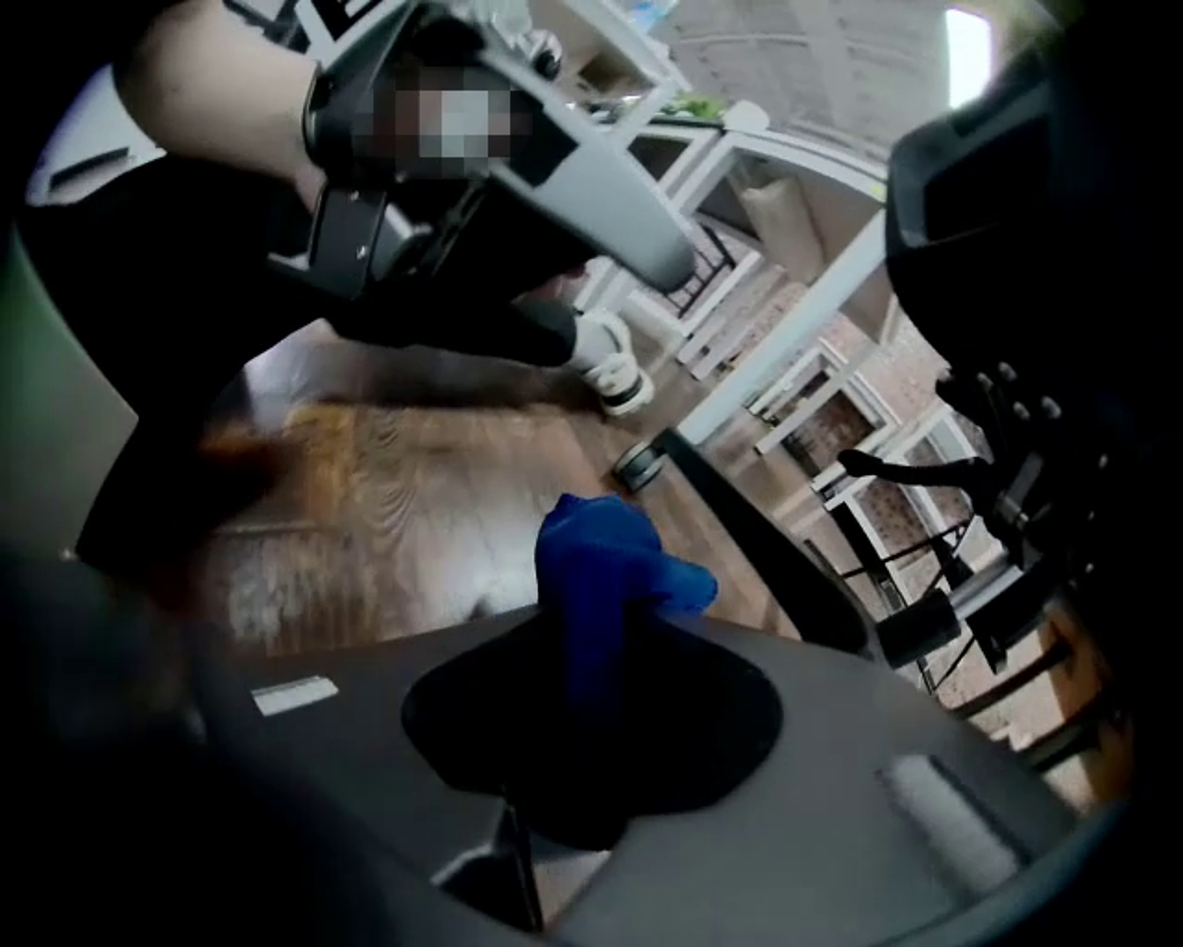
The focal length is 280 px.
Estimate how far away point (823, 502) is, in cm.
162.5
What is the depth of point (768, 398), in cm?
191.1
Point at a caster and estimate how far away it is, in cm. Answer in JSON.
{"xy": [642, 461], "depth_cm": 35.3}
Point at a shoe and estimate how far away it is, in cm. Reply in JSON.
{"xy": [618, 380], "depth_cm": 42.4}
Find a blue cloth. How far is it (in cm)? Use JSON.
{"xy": [601, 563], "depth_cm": 9.2}
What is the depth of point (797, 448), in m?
2.18
